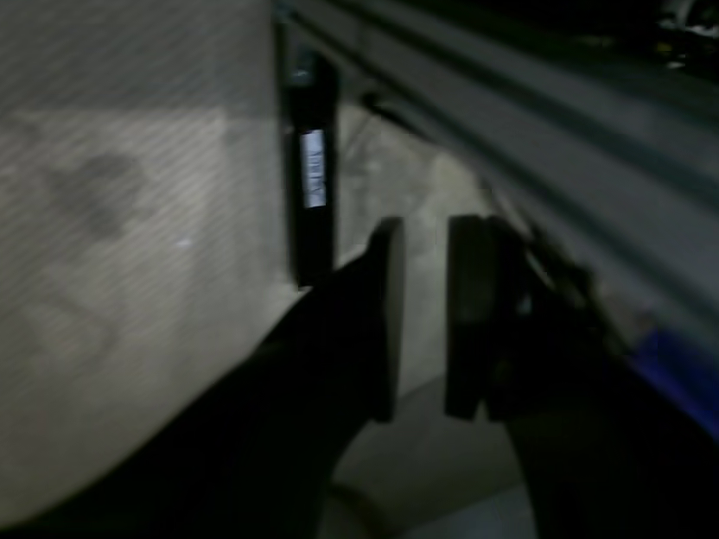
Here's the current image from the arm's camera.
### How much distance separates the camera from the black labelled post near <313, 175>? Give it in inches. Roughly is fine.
The distance from the camera to the black labelled post near <313, 175> is 23in.

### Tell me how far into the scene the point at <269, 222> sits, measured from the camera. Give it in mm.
The depth of the point at <269, 222> is 660mm.

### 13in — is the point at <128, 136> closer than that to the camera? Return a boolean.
False

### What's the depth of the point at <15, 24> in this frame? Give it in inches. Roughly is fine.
The z-distance from the camera to the point at <15, 24> is 19in.

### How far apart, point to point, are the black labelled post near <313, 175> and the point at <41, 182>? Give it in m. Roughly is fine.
Measured point to point, the black labelled post near <313, 175> and the point at <41, 182> are 0.28m apart.

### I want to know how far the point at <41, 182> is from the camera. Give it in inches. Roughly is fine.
The point at <41, 182> sits 22in from the camera.

